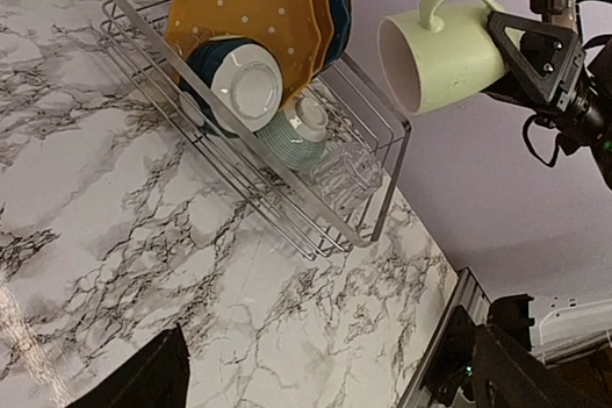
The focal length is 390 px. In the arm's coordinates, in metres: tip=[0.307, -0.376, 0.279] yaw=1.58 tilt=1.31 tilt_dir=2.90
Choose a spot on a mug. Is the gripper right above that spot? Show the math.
Mug: pixel (440, 58)
Spot straight below the gripper: (107, 395)
Offset right in the image ≈ 0.083 m
Offset up in the image ≈ 0.193 m
Image right, in the arm's axes = (cos(yaw), sin(yaw)) = (cos(1.58), sin(1.58)) = (-0.009, 1.000)
Image up, in the arm's axes = (-sin(yaw), cos(yaw)) = (-1.000, -0.009)
Move = offset right × image right + offset up × image up = 0.083 × (-0.009, 1.000) + 0.193 × (-1.000, -0.009) = (-0.194, 0.081) m
Target = tip + move = (0.307, -0.376) + (-0.194, 0.081) = (0.113, -0.295) m
Length of the move = √((-0.194)² + 0.081²) = 0.210 m
Lined up (within 0.02 m)? 0.210 ≥ 0.02, so no
